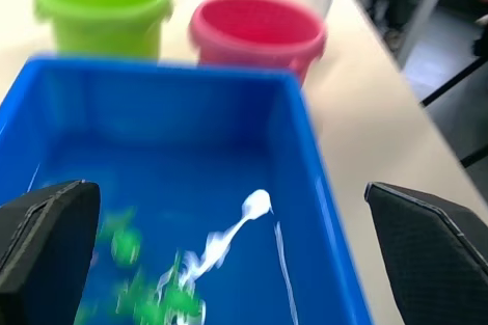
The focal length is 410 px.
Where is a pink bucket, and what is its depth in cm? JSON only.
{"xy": [291, 27], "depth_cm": 36.0}
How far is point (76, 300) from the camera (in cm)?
8.0
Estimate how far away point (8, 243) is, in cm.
6.2
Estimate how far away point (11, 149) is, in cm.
23.1
